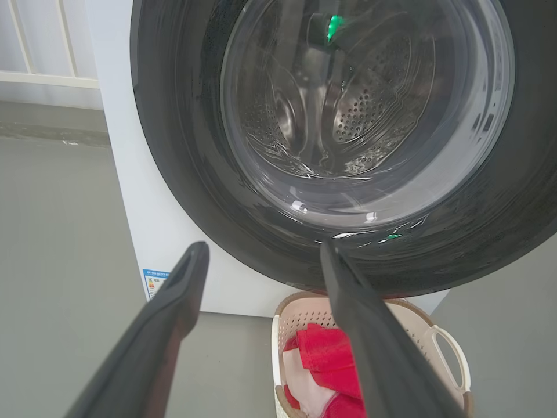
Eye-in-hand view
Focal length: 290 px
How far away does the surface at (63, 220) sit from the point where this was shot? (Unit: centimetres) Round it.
78 cm.

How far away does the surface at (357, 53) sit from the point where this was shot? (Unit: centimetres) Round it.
36 cm.

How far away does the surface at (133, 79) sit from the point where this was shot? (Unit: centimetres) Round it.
31 cm.

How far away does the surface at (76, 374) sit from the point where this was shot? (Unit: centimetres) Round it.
49 cm.

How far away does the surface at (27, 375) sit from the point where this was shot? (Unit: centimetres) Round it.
48 cm.

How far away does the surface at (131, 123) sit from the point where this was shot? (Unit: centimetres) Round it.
37 cm.

